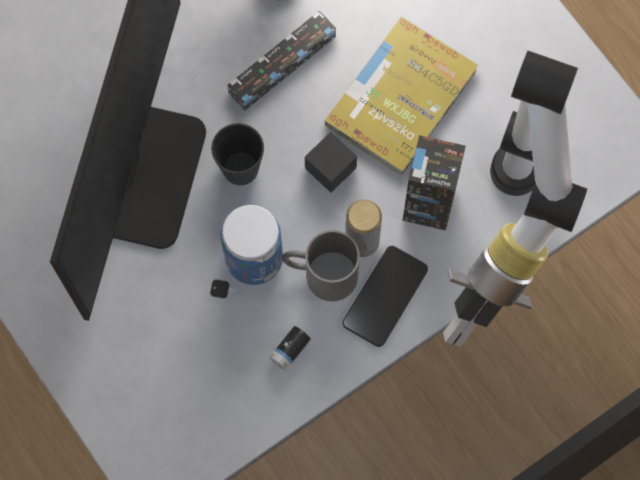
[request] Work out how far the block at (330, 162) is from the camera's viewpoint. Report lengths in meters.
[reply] 2.57 meters
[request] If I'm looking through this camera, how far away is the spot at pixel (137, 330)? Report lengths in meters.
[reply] 2.55 meters
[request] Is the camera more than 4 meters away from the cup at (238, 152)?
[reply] Nope
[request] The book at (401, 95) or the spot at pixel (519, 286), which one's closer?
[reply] The spot at pixel (519, 286)
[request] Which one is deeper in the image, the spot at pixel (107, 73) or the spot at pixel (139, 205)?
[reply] The spot at pixel (139, 205)
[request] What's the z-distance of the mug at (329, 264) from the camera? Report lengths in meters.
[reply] 2.58 meters
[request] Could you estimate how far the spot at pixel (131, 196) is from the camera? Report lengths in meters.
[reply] 2.60 meters
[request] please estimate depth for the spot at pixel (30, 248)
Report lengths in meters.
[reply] 2.59 meters
